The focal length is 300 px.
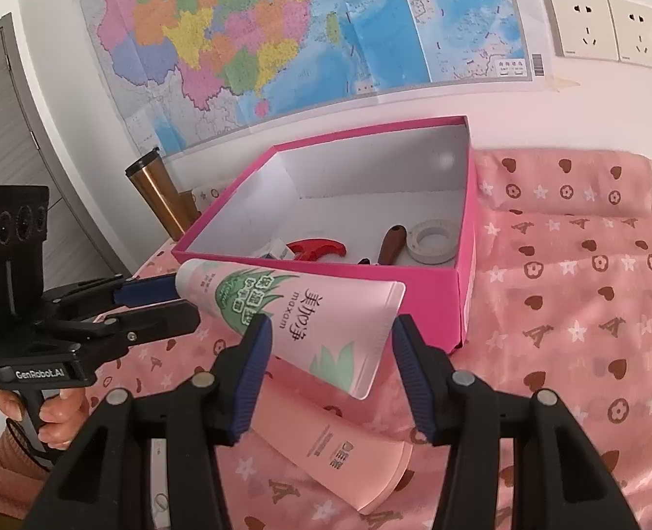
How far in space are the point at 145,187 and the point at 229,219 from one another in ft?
0.93

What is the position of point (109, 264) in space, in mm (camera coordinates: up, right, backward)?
(-14, -1114, -1257)

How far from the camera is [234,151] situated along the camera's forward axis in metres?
0.54

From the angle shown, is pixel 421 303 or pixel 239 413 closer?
pixel 239 413

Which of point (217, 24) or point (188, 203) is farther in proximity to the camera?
point (188, 203)

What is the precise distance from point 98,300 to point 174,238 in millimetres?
466

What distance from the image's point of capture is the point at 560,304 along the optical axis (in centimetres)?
20.3

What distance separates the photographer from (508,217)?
31.0 centimetres

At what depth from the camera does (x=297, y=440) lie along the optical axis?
19.3 cm

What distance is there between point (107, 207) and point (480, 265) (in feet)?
4.87

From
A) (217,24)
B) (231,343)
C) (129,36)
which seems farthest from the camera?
(129,36)

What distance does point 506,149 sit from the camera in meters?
0.32

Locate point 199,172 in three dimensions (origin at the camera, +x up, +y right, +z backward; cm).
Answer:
(21.1, -29.5, -62.8)

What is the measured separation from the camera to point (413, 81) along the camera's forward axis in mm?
317

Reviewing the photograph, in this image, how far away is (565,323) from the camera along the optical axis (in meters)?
0.19

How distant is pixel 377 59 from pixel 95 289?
0.39m

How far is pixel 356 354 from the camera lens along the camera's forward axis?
0.12 m

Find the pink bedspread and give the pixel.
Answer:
[585,330]
